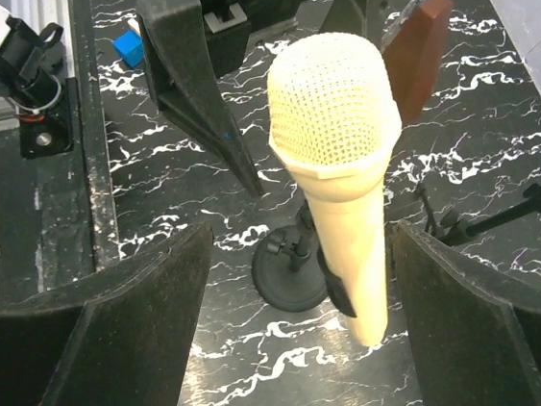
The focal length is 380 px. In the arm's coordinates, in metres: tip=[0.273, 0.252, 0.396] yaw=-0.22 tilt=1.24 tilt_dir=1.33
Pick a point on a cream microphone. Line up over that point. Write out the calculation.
Cream microphone: pixel (335, 119)
Where the gripper would land: (283, 296)
Gap right in the image ≈ 0.008 m
Gap up in the image ≈ 0.025 m
Image right, in the arm's axes = (cos(yaw), sin(yaw)) = (cos(-0.22), sin(-0.22)) = (0.976, -0.218)
Image up, in the arm's axes = (-sin(yaw), cos(yaw)) = (0.218, 0.976)
Move = gap right × image right + gap up × image up = 0.008 × (0.976, -0.218) + 0.025 × (0.218, 0.976) = (0.013, 0.023) m
Target = tip + move = (0.273, 0.252) + (0.013, 0.023) = (0.286, 0.275) m
Distance to move = √(0.013² + 0.023²) = 0.026 m
Already lined up (within 0.02 m)? 0.026 ≥ 0.02, so no
